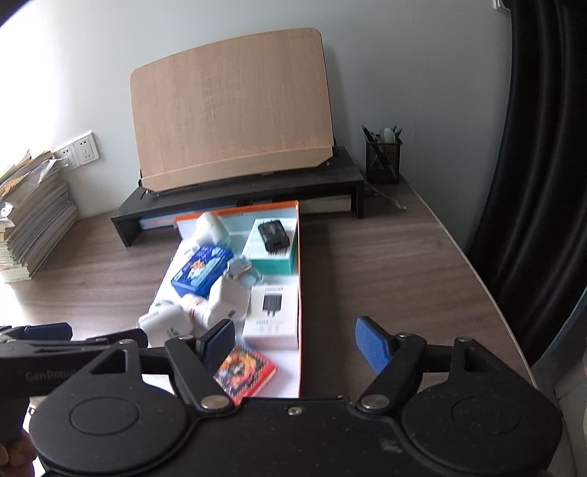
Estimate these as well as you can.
**Question:** Looking at this photo, what's the depth of pixel <426, 128>?
a. 162 centimeters
b. 277 centimeters
c. 56 centimeters
d. 95 centimeters
**Answer:** c. 56 centimeters

**Question:** what is distance of pixel <250, 277> to the camera
a. 35 centimeters
b. 70 centimeters
c. 8 centimeters
d. 17 centimeters
**Answer:** a. 35 centimeters

**Question:** Estimate the distance from the camera to pixel <399, 47>.
a. 73 centimeters
b. 44 centimeters
c. 26 centimeters
**Answer:** b. 44 centimeters

**Question:** Estimate, in the real 3D scene, the distance from pixel <426, 128> to pixel <250, 277>.
a. 28 centimeters
b. 55 centimeters
c. 15 centimeters
**Answer:** b. 55 centimeters

**Question:** I need to know: is pixel <301, 308> over 20 centimeters from the camera?
a. No
b. Yes
**Answer:** b. Yes

**Question:** Identify whichever of pixel <407, 129> and pixel <233, 299> lies farther from the camera.
a. pixel <407, 129>
b. pixel <233, 299>
**Answer:** a. pixel <407, 129>

